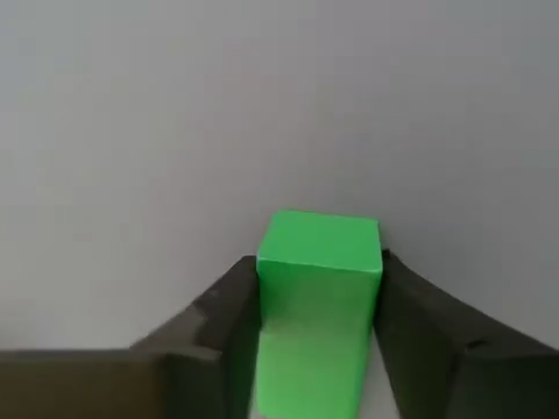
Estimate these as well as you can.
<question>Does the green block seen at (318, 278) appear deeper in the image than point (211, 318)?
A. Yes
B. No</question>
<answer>A. Yes</answer>
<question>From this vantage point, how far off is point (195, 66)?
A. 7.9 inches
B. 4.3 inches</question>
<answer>B. 4.3 inches</answer>
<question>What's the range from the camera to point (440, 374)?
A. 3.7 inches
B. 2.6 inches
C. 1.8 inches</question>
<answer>B. 2.6 inches</answer>
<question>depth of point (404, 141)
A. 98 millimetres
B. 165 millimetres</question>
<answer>A. 98 millimetres</answer>
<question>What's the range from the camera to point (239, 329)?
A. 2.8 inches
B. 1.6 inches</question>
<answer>A. 2.8 inches</answer>
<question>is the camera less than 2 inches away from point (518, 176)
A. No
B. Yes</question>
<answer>A. No</answer>
